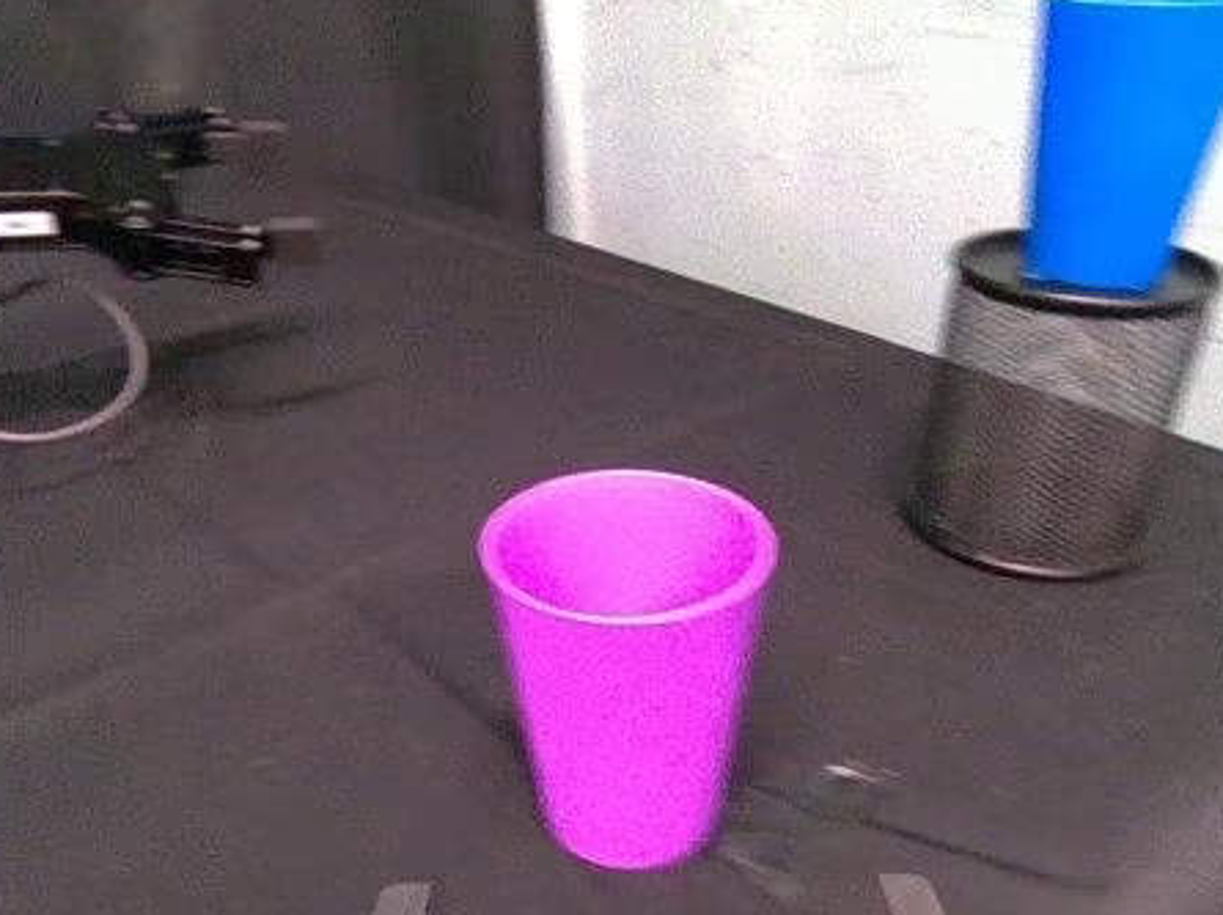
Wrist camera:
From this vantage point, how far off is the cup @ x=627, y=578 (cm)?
27.6 cm

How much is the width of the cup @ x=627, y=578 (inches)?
2.1 in

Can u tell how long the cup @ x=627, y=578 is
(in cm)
9.5 cm

